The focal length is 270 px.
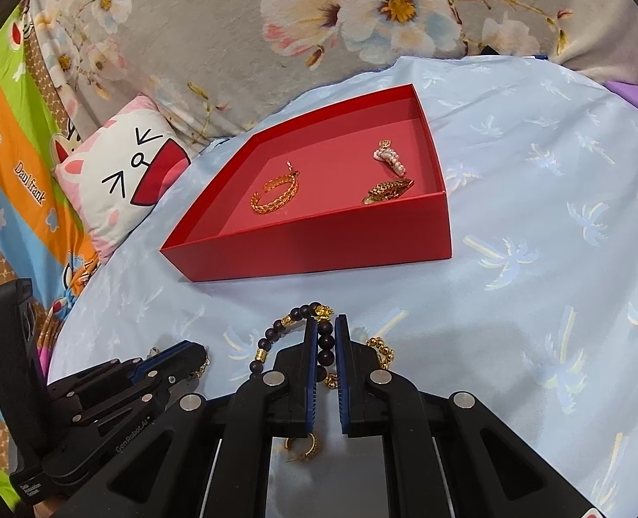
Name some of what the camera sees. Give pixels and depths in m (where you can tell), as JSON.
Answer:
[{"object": "gold clip", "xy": [386, 190], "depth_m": 0.200}, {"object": "black-and-gold bead bracelet", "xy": [321, 341]}]

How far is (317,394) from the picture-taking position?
5.11 inches

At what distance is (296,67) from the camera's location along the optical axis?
0.46m

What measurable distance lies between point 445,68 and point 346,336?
451 mm

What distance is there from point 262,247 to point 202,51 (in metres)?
0.55

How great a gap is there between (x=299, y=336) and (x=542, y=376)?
13.8cm

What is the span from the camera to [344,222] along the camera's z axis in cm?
14.7

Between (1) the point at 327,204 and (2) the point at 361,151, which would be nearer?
(1) the point at 327,204

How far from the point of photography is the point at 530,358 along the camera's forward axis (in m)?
0.09

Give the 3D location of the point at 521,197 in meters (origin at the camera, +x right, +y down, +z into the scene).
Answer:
(0.148, -0.045, 0.152)

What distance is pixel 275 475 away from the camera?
0.341 ft

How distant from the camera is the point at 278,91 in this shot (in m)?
0.51

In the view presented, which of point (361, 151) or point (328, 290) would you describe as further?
point (361, 151)

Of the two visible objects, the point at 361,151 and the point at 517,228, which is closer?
the point at 517,228

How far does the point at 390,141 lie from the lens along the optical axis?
253mm

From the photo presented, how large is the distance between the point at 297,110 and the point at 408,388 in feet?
1.80

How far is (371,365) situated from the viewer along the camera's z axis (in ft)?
0.28

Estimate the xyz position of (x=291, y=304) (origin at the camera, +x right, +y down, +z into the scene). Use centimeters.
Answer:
(-1.9, 3.1, 18.0)
